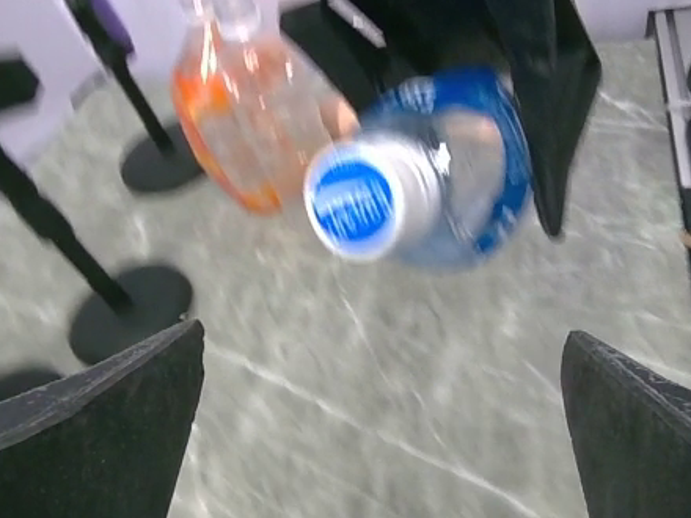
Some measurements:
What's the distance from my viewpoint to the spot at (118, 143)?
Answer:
~29.4 inches.
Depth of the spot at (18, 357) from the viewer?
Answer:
~22.2 inches.
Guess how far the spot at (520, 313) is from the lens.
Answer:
~17.7 inches.
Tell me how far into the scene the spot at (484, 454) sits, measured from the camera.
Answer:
~15.3 inches.
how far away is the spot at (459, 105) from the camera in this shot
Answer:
~7.7 inches.
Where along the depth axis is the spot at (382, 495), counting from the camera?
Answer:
~15.4 inches.
